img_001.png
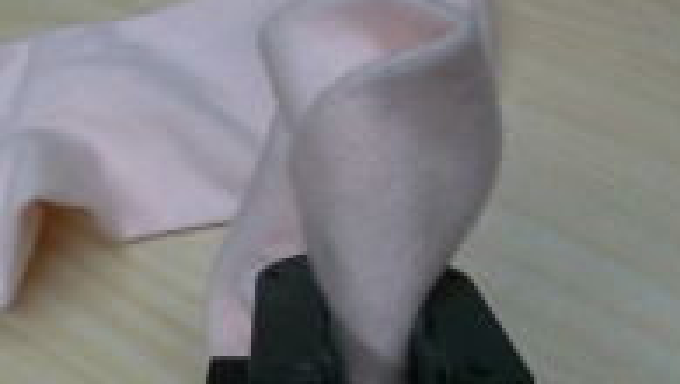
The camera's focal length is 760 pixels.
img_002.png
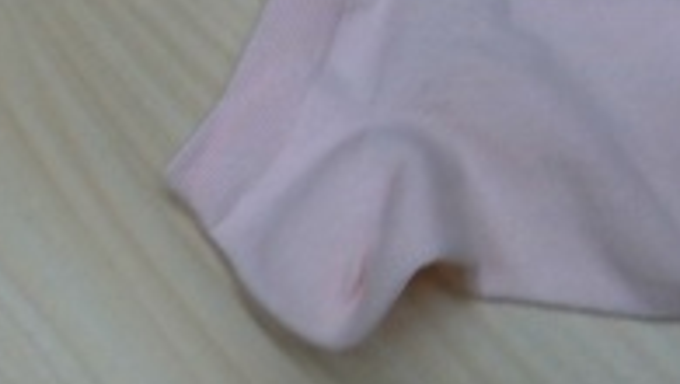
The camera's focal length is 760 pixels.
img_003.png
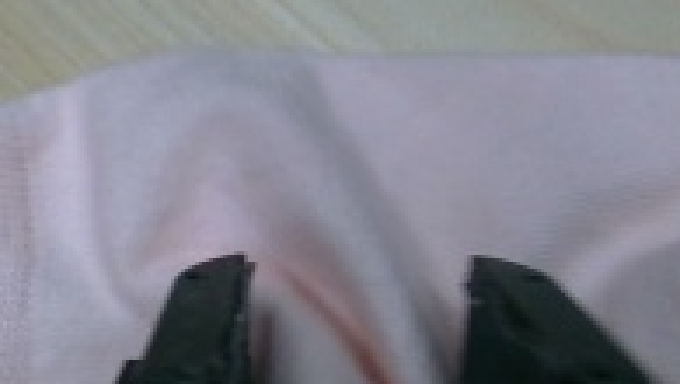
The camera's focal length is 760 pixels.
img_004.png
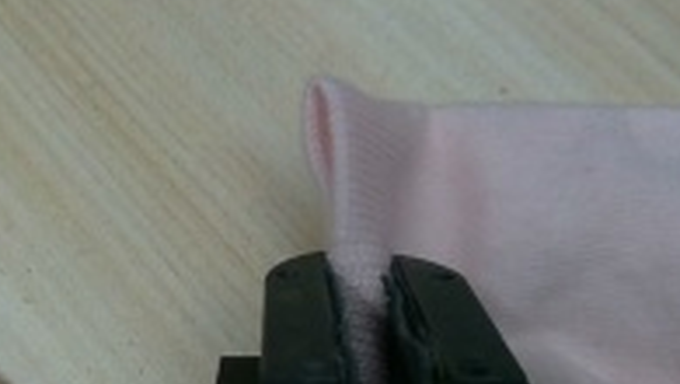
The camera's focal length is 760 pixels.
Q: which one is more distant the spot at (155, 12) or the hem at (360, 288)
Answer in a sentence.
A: Of the spot at (155, 12) and the hem at (360, 288), the camera is farther from the spot at (155, 12).
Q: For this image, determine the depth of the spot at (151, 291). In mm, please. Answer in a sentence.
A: In camera coordinates, the spot at (151, 291) has a depth of 120 mm.
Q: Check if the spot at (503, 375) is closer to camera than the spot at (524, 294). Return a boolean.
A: True
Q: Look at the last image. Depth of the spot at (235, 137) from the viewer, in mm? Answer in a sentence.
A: The depth of the spot at (235, 137) is 128 mm.
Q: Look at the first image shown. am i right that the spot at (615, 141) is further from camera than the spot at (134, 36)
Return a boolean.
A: False
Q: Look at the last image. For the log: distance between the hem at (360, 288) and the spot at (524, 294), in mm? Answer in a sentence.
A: Measured point to point, the hem at (360, 288) and the spot at (524, 294) are 23 mm apart.
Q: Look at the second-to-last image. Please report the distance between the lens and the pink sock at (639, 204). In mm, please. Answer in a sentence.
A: The camera sees the pink sock at (639, 204) at a depth of 101 mm.
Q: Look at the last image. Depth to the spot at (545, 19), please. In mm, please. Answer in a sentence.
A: The estimated depth of the spot at (545, 19) from the camera is 134 mm.
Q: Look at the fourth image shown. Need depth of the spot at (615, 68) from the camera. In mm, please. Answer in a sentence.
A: From where the picture was taken, the spot at (615, 68) is about 131 mm away.
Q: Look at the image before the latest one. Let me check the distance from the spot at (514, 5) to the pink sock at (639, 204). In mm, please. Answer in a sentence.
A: Taking depth into account, the spot at (514, 5) and the pink sock at (639, 204) are 50 mm apart.
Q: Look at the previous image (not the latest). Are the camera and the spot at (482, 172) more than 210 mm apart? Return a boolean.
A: False
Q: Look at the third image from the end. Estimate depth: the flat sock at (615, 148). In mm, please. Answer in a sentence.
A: The camera is separated from the flat sock at (615, 148) by 174 mm.
